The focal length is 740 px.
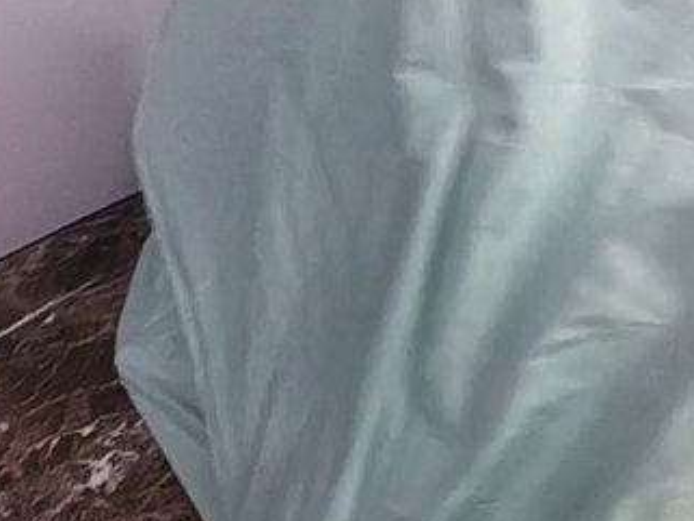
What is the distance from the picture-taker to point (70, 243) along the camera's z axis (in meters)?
0.562

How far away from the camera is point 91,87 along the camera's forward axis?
561 millimetres

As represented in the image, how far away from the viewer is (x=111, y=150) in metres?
0.596

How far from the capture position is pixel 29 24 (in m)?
0.508

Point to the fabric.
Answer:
[641,275]

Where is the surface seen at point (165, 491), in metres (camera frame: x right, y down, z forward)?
(-0.099, 0.124, 0.380)

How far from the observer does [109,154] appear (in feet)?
1.962

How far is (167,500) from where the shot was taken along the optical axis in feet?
1.233

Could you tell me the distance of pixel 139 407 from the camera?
0.399 m

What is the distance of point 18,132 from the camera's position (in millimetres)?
542
